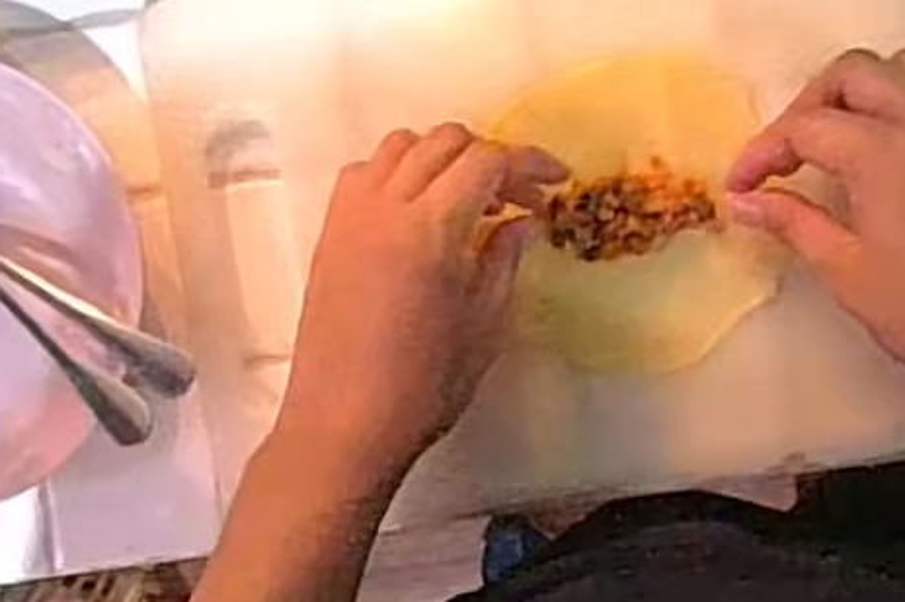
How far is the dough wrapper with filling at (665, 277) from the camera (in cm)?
53.3
